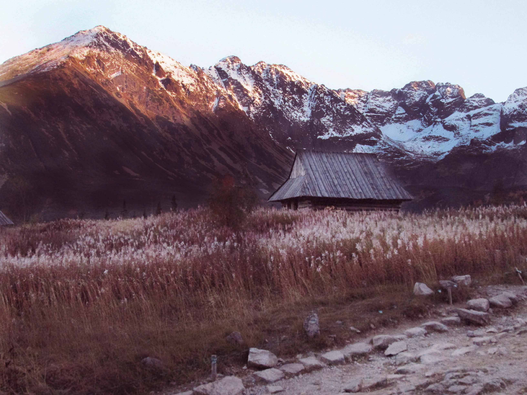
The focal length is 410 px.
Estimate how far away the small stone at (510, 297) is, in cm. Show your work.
Opposite edges: (503, 291), (517, 303)
Physical span ≈ 29.9 cm
Span in the image = √((517 - 503)² + (303 - 291)²) = 18 px
Depth = focal length × physical span / span in the image = 410 × 29.9 / 18 = 681.1 cm
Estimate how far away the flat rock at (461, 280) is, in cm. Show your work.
Opposite edges: (451, 280), (471, 278)
Physical span ≈ 33.1 cm
Span in the image = √((471 - 451)² + (280 - 278)²) = 20 px
Depth = focal length × physical span / span in the image = 410 × 33.1 / 20 = 678.5 cm
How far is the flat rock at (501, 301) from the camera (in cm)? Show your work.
Opposite edges: (488, 301), (511, 301)
Physical span ≈ 35.4 cm
Span in the image = 511 - 488 = 23 px
Depth = focal length × physical span / span in the image = 410 × 35.4 / 23 = 631.0 cm
